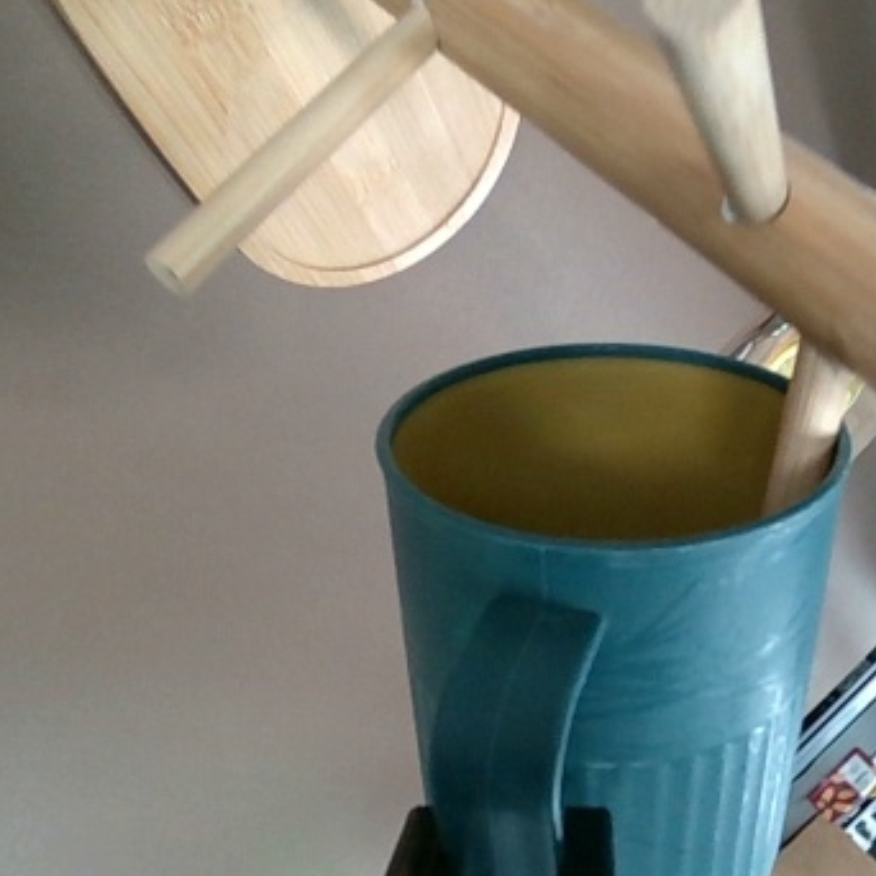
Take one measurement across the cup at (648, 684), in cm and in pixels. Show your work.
Physical span ≈ 6.6 cm
Opposite edges: (416, 716), (810, 663)
Span in the image = √((810 - 416)² + (716 - 663)²) = 398 px
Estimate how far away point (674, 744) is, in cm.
14.8
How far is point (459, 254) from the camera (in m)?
0.46
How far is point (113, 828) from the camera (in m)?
0.59
